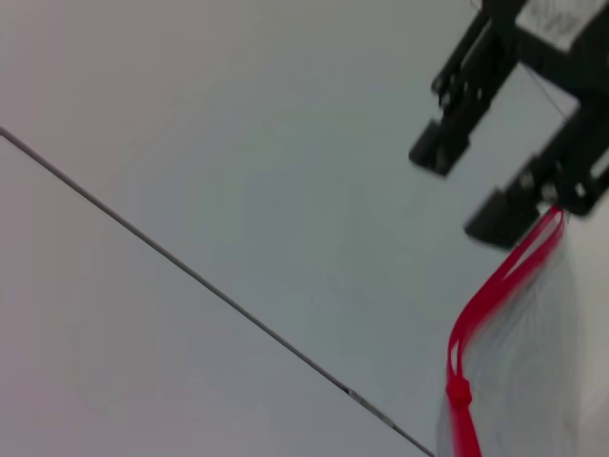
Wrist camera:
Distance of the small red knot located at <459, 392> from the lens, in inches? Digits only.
17.7

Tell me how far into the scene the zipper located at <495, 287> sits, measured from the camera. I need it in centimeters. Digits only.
49.2

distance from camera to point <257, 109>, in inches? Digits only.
15.8

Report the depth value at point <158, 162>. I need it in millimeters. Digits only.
354

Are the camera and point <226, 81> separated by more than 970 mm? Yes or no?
No.

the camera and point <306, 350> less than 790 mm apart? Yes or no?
Yes.

